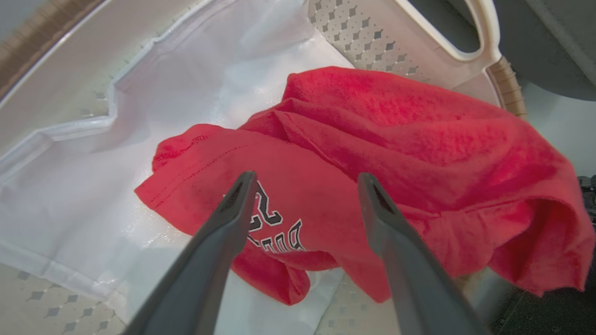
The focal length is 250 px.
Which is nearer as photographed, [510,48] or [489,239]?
[489,239]

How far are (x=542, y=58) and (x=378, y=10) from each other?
0.206m

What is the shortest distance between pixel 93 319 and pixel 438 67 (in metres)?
0.279

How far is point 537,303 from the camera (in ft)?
0.828

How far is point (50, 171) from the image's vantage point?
138 millimetres

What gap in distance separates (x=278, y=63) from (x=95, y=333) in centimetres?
22.9

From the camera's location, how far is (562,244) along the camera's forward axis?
108mm

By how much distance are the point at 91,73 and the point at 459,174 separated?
7.74 inches

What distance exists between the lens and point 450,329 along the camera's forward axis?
54mm

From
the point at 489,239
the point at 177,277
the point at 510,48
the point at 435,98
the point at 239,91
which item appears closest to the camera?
the point at 177,277

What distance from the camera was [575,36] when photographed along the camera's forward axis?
0.208m

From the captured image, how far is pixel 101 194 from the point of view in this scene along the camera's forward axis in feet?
0.553

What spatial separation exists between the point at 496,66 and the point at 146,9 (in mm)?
195

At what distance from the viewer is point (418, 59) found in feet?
0.587

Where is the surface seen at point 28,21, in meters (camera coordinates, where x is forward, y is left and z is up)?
(0.099, 0.109, 0.060)

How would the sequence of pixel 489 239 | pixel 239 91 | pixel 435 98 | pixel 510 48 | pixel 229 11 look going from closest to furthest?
pixel 489 239 < pixel 435 98 < pixel 229 11 < pixel 239 91 < pixel 510 48

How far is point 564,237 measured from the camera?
0.352 feet

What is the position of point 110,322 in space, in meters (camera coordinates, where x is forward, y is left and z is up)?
(0.156, 0.124, -0.102)

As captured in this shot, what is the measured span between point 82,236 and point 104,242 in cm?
1.6

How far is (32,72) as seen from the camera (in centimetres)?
11.1

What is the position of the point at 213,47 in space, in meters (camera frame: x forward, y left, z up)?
(0.183, 0.059, 0.084)

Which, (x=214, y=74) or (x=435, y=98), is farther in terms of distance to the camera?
(x=214, y=74)

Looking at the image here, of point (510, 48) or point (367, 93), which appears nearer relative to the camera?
point (367, 93)
